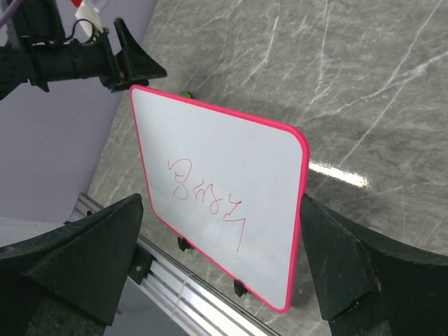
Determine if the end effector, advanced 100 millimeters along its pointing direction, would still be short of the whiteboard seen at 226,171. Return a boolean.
true
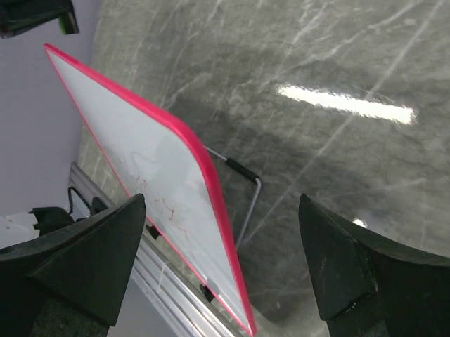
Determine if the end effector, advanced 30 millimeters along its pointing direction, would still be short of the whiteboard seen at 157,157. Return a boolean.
true
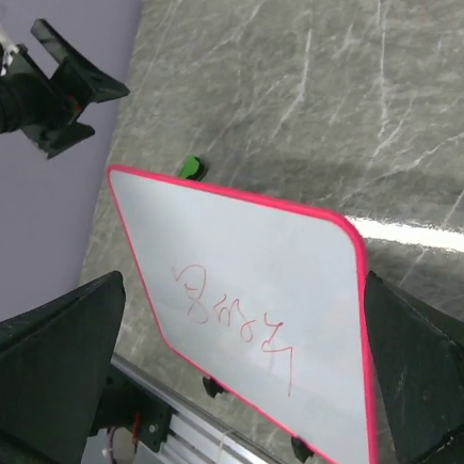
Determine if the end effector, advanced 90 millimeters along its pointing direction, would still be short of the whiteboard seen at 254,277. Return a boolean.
true
